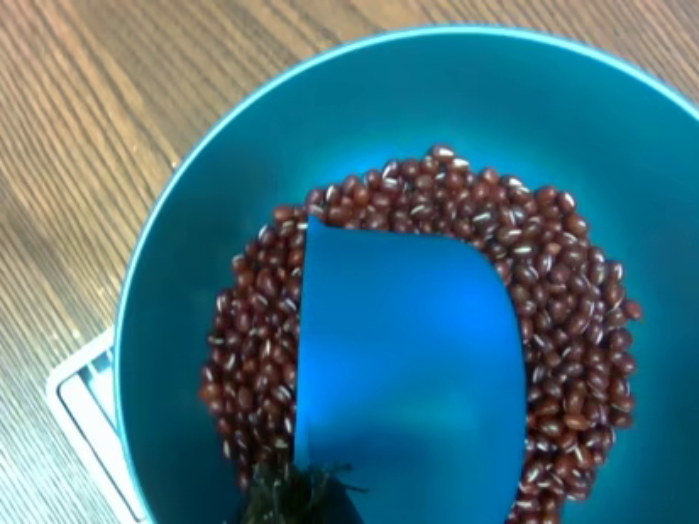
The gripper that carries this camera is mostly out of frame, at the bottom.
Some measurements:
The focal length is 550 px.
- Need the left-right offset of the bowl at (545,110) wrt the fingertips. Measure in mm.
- 64 millimeters to the right
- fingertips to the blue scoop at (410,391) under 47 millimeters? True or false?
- true
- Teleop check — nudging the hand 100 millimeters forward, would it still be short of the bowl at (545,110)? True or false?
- false
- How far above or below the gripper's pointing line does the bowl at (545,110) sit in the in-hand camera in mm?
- 57 millimeters up
